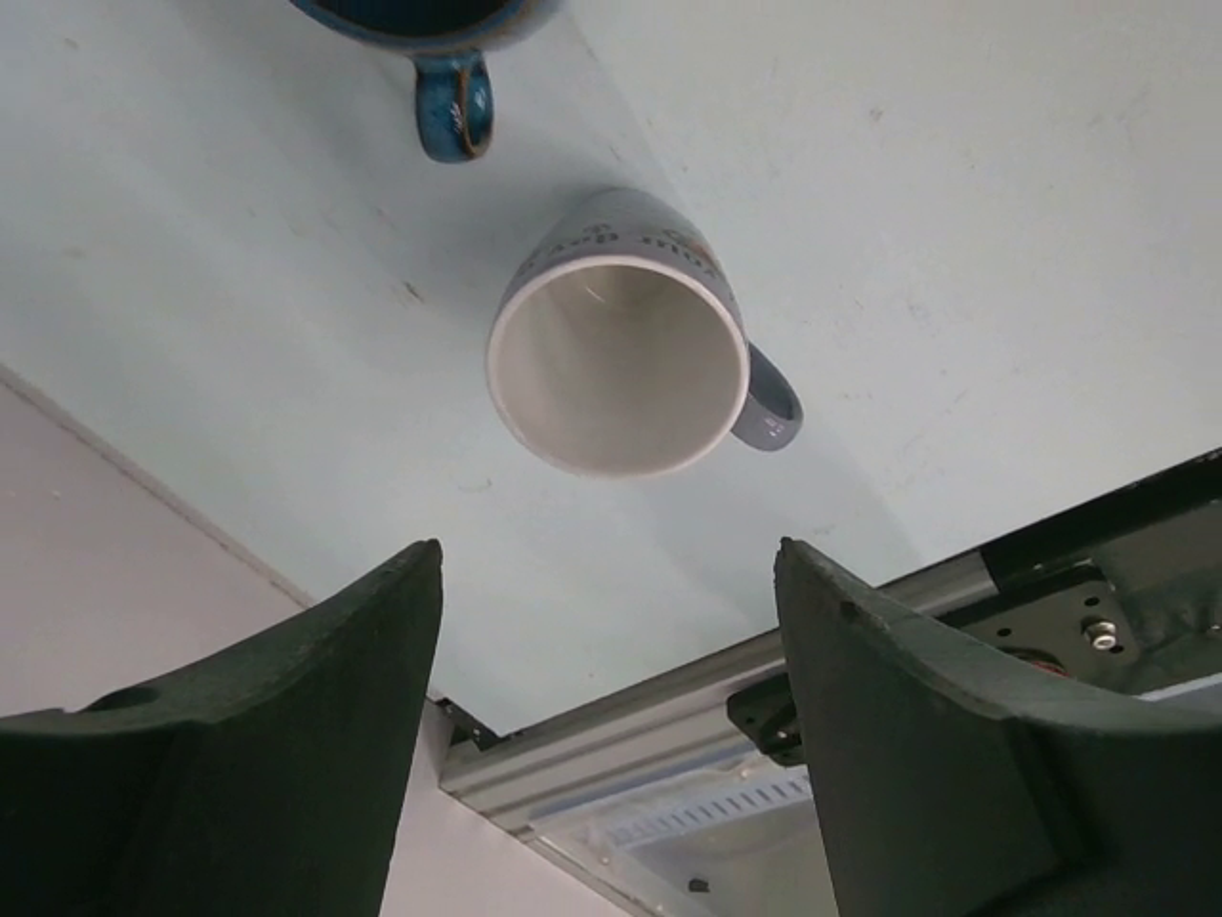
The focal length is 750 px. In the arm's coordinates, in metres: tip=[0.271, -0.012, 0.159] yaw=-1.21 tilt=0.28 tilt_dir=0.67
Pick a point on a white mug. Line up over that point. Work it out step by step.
White mug: at (625, 367)
Where the gripper would land: (635, 363)
Gap right in the picture ~ -0.003 m
Gap up in the picture ~ -0.002 m
Picture right, in the arm's axes = (cos(yaw), sin(yaw)) = (cos(-1.21), sin(-1.21)) = (0.353, -0.936)
Picture up, in the arm's axes = (-sin(yaw), cos(yaw)) = (0.936, 0.353)
Move = gap right * picture right + gap up * picture up = -0.003 * (0.353, -0.936) + (-0.002) * (0.936, 0.353) = (-0.003, 0.002) m
Goal = tip + move = (0.271, -0.012) + (-0.003, 0.002) = (0.268, -0.010) m
Distance to move = sqrt((-0.003)**2 + 0.002**2) = 0.004 m
Lined up already (within 0.02 m)? 0.004 < 0.02, so yes
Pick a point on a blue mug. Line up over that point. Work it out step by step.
Blue mug: at (443, 37)
Where the gripper would land: (635, 363)
Gap right in the picture ~ -0.045 m
Gap up in the picture ~ 0.082 m
Picture right, in the arm's axes = (cos(yaw), sin(yaw)) = (cos(-1.21), sin(-1.21)) = (0.353, -0.936)
Picture up, in the arm's axes = (-sin(yaw), cos(yaw)) = (0.936, 0.353)
Move = gap right * picture right + gap up * picture up = -0.045 * (0.353, -0.936) + 0.082 * (0.936, 0.353) = (0.061, 0.071) m
Goal = tip + move = (0.271, -0.012) + (0.061, 0.071) = (0.332, 0.059) m
Distance to move = sqrt(0.061**2 + 0.071**2) = 0.094 m
Lined up already (within 0.02 m)? 0.094 >= 0.02, so no
